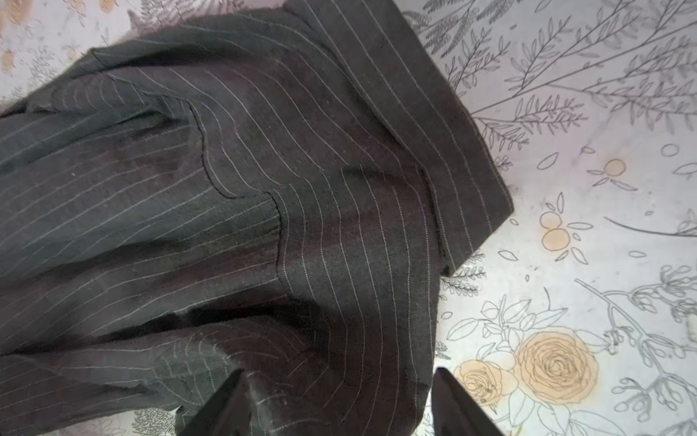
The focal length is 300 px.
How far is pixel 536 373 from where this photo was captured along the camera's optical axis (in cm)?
16.8

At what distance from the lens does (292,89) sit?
0.547 ft

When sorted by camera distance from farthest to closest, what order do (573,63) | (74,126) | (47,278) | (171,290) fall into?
(47,278) > (74,126) > (171,290) > (573,63)

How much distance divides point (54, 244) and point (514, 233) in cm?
33.8

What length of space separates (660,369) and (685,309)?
30mm

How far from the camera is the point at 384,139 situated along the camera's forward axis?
16.7 centimetres

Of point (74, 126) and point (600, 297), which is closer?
point (600, 297)

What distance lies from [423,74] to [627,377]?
0.585 feet

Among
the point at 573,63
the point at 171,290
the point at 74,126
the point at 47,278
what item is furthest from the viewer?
the point at 47,278

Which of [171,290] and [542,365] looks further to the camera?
[171,290]

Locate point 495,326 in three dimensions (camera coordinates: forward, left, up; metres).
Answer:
(0.173, -0.084, -0.058)

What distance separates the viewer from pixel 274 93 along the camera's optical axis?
0.162 metres

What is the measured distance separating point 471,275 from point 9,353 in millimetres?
428

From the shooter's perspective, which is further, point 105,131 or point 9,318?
point 9,318

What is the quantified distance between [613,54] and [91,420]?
470 millimetres

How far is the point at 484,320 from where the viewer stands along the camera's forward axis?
17.4 centimetres

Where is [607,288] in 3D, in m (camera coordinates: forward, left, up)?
(0.157, -0.134, -0.034)

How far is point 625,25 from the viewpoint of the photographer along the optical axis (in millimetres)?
149

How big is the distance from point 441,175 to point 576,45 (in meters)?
0.089

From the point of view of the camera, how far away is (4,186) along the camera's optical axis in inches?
9.22

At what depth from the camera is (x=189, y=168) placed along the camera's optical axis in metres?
0.170

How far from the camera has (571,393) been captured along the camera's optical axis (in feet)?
0.539

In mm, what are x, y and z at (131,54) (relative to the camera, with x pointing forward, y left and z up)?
(192, 144, 101)
